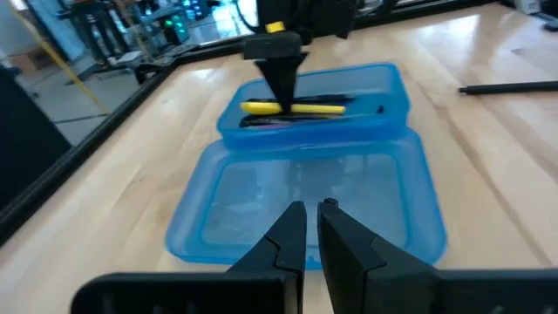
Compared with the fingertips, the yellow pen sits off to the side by 1.8 inches to the left.
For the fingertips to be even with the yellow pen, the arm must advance 10.5 inches.
